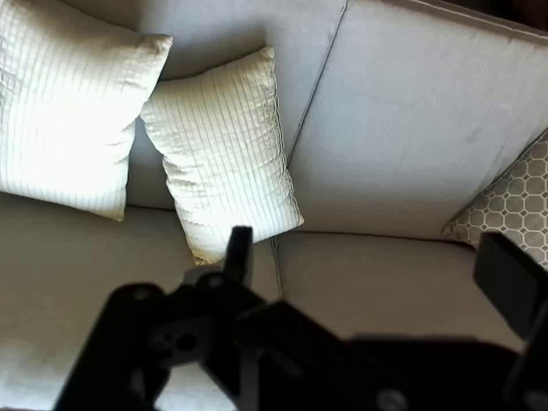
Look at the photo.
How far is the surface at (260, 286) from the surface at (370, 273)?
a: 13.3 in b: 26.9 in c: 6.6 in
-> a
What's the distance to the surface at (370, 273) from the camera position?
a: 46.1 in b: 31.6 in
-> a
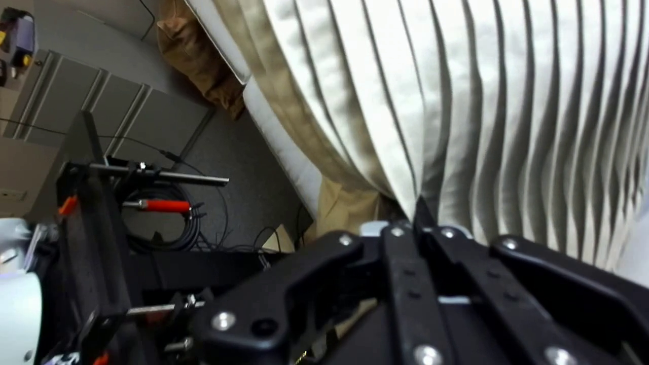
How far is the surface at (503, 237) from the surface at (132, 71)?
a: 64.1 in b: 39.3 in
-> a
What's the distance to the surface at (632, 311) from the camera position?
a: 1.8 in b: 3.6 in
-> b
